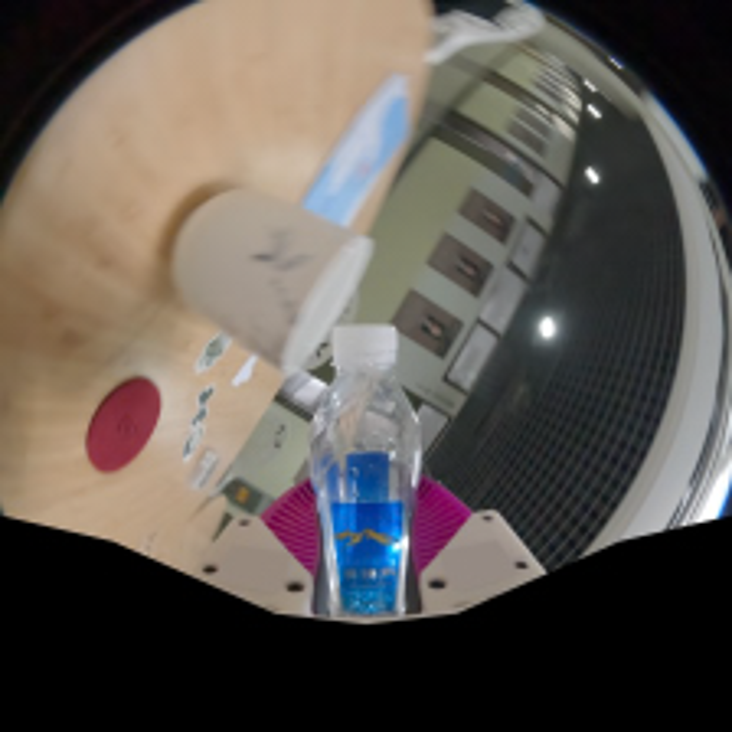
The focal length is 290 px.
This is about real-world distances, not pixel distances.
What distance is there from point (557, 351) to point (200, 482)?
2.87 metres

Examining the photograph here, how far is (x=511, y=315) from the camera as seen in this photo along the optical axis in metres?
3.52

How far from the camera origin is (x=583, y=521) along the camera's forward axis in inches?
46.49

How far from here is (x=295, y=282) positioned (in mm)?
139

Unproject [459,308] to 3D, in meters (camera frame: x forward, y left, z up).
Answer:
(3.561, -1.211, 0.732)

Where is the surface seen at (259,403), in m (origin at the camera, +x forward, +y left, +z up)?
(0.711, 0.279, -0.101)

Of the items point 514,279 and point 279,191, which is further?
point 514,279

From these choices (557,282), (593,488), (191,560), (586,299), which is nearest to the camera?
(191,560)

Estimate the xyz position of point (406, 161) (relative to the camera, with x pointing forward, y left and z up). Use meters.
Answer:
(3.236, -0.567, 2.847)

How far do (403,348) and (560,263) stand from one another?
93.48 inches

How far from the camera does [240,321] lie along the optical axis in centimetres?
15.1

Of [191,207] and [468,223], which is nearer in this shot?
[191,207]

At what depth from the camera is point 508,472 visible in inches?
85.26

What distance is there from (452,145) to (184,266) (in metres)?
4.59

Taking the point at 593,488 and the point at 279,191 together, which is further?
the point at 593,488

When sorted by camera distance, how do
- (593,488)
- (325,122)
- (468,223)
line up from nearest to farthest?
(325,122) → (593,488) → (468,223)

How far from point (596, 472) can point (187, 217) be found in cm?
216.4

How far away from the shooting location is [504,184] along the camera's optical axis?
3.22 metres

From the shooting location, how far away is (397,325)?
11.883 ft

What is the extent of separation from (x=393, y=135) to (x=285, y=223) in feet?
1.44

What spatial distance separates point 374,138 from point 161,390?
0.46 meters

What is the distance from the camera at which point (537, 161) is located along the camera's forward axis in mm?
2899

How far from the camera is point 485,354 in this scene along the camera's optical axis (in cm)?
364.4
